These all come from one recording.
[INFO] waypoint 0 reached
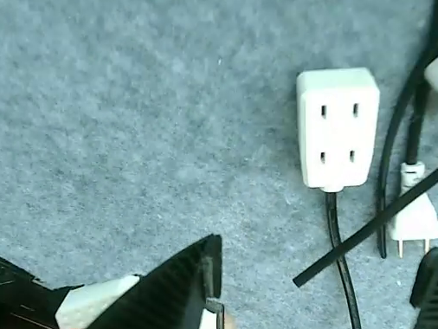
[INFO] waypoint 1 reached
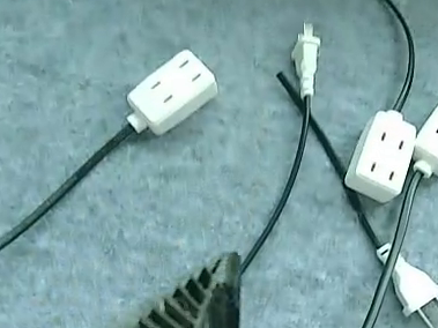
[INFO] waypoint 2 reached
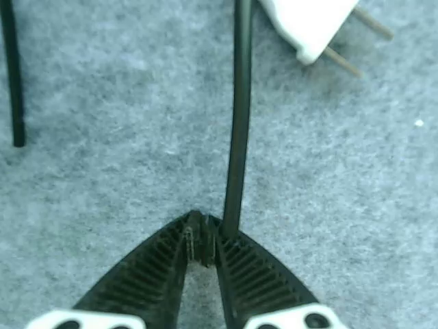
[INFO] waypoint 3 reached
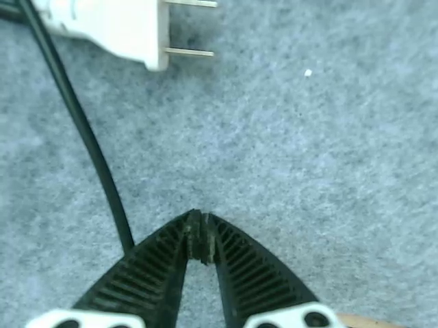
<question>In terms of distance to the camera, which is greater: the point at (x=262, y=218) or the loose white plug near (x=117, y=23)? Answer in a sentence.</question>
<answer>Of the point at (x=262, y=218) and the loose white plug near (x=117, y=23), the more remote from the camera is the point at (x=262, y=218).</answer>
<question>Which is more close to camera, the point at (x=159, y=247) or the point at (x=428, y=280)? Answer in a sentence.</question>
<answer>When the point at (x=159, y=247) and the point at (x=428, y=280) are compared by distance to the camera, the closer is the point at (x=159, y=247).</answer>
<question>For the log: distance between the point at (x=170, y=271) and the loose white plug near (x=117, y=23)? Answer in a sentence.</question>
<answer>distance from the point at (x=170, y=271) to the loose white plug near (x=117, y=23) is roughly 7.0 centimeters</answer>
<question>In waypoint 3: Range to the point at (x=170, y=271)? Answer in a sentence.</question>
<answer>The z-distance from the camera to the point at (x=170, y=271) is 8.7 centimeters.</answer>
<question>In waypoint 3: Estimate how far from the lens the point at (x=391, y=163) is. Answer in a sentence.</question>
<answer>From where the picture was taken, the point at (x=391, y=163) is about 11.0 centimeters away.</answer>
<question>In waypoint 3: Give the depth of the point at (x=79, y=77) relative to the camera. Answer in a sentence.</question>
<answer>The estimated depth of the point at (x=79, y=77) from the camera is 10.1 centimeters.</answer>
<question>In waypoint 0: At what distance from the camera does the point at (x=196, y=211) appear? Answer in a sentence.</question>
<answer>The point at (x=196, y=211) lies at roughly 21.0 centimeters from the camera.</answer>
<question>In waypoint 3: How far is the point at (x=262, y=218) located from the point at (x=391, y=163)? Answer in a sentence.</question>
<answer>The 3D distance between the point at (x=262, y=218) and the point at (x=391, y=163) comes to 5.1 centimeters.</answer>
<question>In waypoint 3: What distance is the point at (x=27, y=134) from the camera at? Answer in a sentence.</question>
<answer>Seen from the camera, the point at (x=27, y=134) lies at a depth of 10.9 centimeters.</answer>
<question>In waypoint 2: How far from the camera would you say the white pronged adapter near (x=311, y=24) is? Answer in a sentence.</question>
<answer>The distance between the lens and the white pronged adapter near (x=311, y=24) is 8.3 centimeters.</answer>
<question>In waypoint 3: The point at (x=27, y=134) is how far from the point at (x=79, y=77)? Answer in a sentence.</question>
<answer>The 3D distance between the point at (x=79, y=77) and the point at (x=27, y=134) comes to 2.9 centimeters.</answer>
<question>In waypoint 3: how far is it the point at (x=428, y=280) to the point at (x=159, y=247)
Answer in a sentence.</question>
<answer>Going straight from the point at (x=428, y=280) to the point at (x=159, y=247) covers 11.3 centimeters.</answer>
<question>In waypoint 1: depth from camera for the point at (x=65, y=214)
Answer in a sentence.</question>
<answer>Along the camera's viewing axis, the point at (x=65, y=214) is 30.5 centimeters out.</answer>
